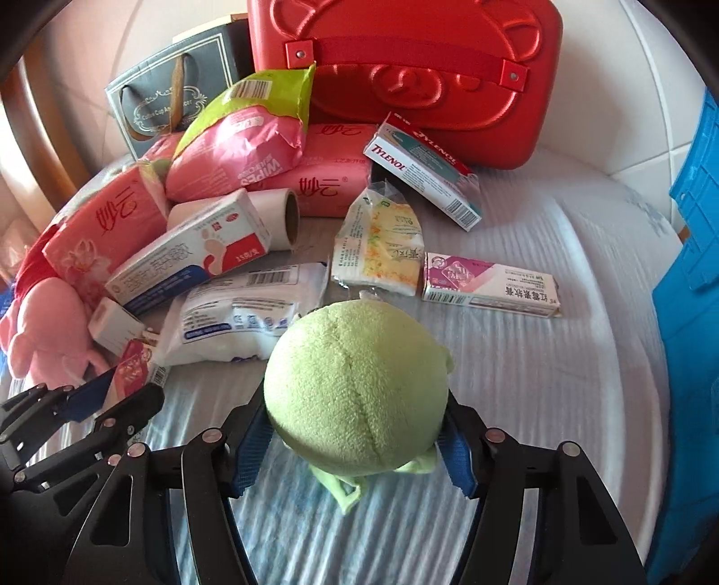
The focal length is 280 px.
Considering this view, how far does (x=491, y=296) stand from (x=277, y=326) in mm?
128

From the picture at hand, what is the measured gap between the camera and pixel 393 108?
0.196 meters

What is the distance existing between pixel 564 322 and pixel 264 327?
0.671 feet

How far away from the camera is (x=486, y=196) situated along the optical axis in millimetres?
230

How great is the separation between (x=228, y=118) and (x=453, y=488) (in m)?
0.275

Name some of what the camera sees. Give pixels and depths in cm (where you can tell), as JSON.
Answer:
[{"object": "red case", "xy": [405, 68]}, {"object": "blue crate", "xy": [692, 315]}, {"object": "round green plush toy", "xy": [355, 387], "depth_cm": 7.4}]

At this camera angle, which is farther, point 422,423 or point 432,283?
point 432,283

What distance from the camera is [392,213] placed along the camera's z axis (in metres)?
0.181

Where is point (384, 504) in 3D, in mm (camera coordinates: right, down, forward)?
(16, 101, 115)

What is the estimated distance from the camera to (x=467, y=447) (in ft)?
0.230

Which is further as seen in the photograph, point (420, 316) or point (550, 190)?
point (550, 190)

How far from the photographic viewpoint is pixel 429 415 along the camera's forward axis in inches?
3.23

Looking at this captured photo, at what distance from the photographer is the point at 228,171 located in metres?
0.166

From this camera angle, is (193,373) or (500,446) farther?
(193,373)

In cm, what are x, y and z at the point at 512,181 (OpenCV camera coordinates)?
(17.5, -13.8, 24.7)

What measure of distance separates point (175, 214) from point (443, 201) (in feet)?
0.669

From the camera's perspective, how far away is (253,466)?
0.074 meters

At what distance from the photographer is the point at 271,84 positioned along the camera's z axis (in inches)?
6.25
